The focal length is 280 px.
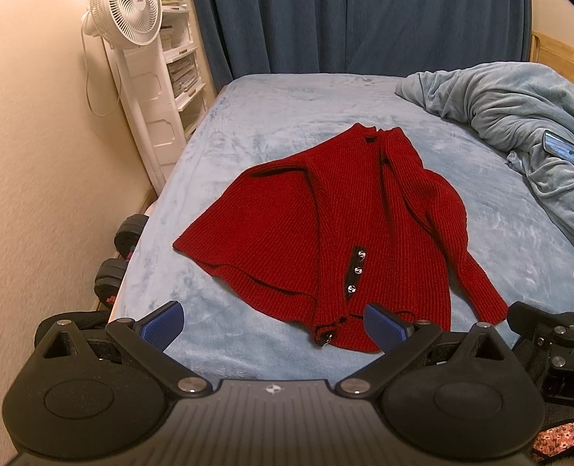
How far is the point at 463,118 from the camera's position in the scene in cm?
80.6

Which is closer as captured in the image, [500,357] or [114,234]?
[500,357]

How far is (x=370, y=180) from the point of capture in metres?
0.54

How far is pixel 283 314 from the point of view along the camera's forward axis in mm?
367

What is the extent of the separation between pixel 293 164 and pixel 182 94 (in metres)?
0.89

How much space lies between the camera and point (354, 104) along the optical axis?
96.1 cm

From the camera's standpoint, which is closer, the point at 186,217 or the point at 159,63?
the point at 186,217

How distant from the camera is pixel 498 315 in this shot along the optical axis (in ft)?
1.09

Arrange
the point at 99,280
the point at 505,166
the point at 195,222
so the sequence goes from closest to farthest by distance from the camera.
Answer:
the point at 195,222, the point at 505,166, the point at 99,280

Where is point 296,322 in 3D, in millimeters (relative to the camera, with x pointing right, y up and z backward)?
(14, -121, -363)

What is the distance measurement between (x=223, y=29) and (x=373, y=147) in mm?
1123

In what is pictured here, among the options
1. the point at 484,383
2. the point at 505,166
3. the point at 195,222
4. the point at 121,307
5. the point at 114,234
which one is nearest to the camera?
the point at 484,383

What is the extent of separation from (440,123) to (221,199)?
0.83m

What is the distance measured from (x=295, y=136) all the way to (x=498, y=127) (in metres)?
0.66

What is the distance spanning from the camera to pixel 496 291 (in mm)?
357

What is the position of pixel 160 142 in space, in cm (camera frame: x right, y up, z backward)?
(-57.5, 41.5, -112.9)

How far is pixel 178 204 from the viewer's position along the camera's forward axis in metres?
0.57

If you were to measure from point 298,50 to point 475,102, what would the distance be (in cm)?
94.3

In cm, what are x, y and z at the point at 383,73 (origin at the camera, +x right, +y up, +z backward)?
(54.1, 88.0, -128.0)

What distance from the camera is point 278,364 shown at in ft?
1.06

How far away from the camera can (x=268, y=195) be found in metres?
0.53

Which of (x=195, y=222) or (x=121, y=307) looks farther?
(x=195, y=222)

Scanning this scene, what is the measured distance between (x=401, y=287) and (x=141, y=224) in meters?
0.92
